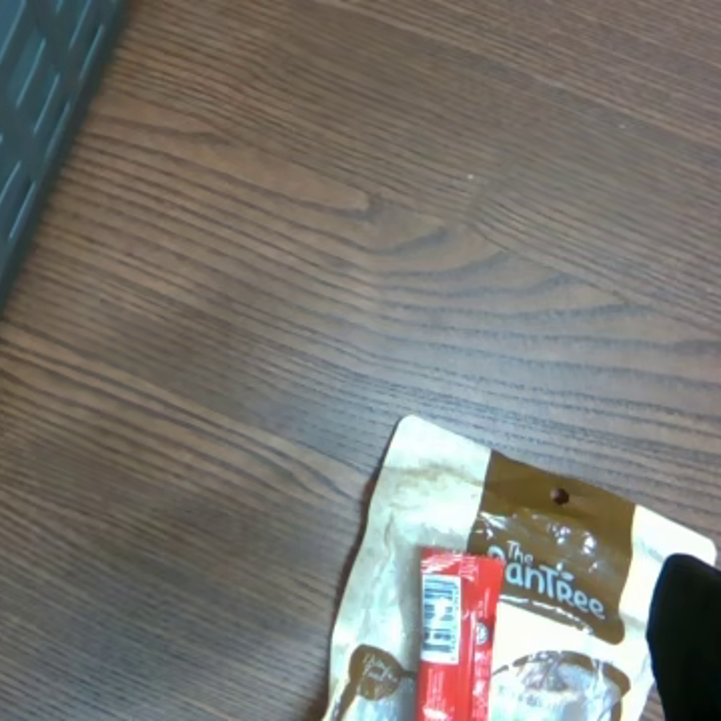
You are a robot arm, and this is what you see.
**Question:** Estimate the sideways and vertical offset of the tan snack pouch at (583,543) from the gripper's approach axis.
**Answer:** right 12.5 centimetres, down 12.0 centimetres

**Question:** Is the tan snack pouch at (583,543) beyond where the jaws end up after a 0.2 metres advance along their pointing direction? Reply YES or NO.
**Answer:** NO

